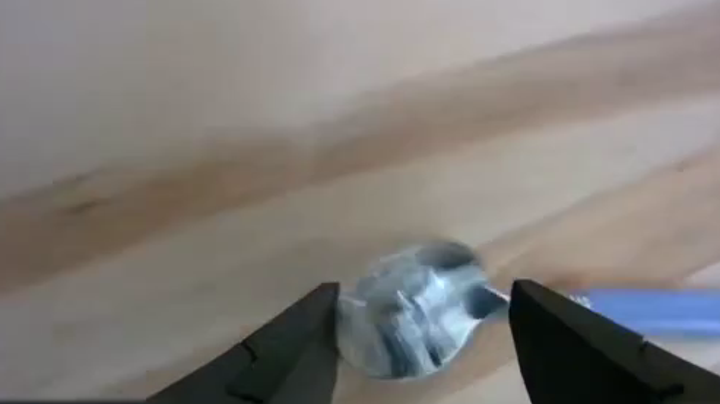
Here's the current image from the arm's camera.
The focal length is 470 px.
Query: the depth at the point at 646,150?
Result: 13.9 cm
Query: the depth at the point at 709,86?
Result: 14.1 cm
Query: the depth at the point at 428,403?
Result: 13.5 cm
Query: the depth at the point at 717,120?
Result: 14.6 cm
Query: the depth at the point at 494,375?
Result: 14.1 cm
Query: the depth at the point at 225,108?
Result: 9.8 cm
Query: Could you estimate how far the point at 371,111 is from the camera?
Result: 10.8 cm
